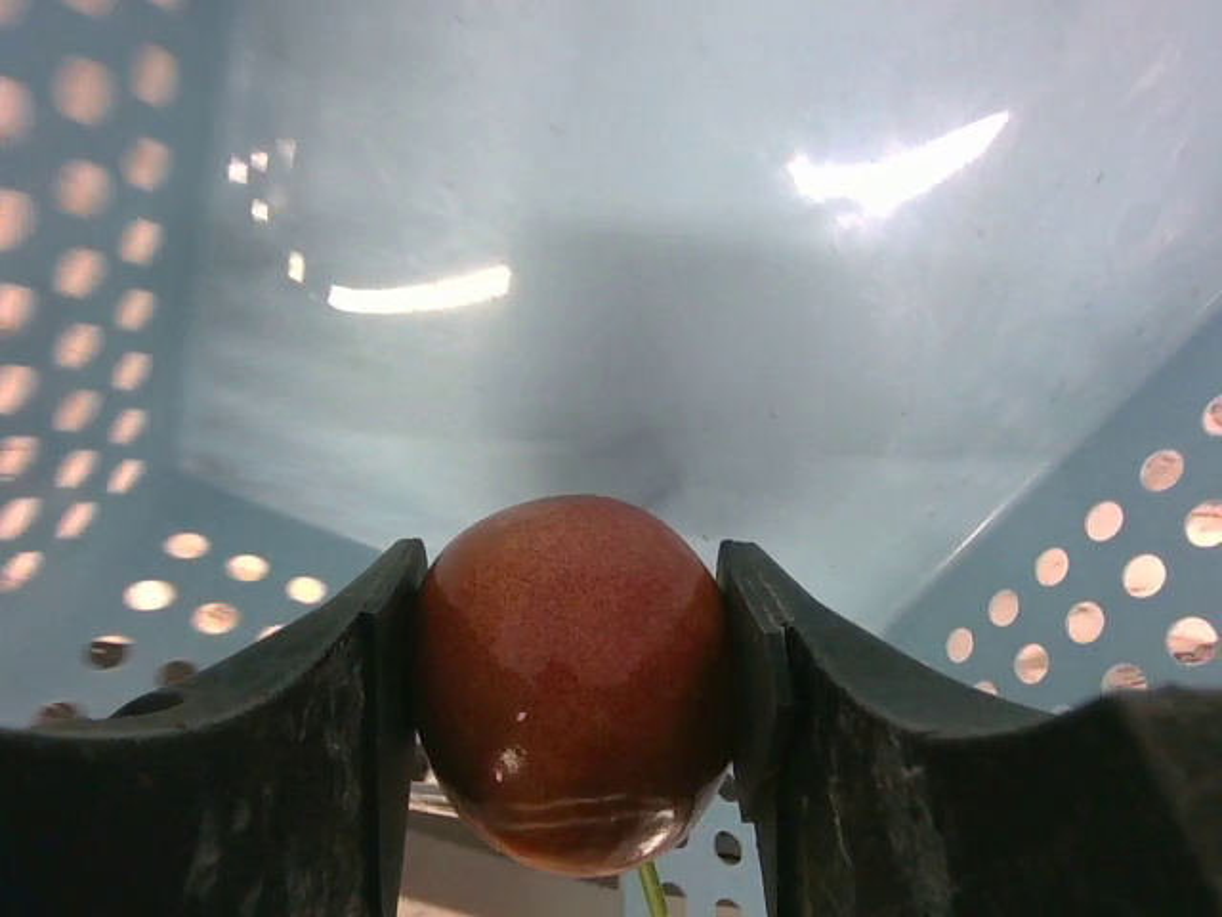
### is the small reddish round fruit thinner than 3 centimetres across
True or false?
False.

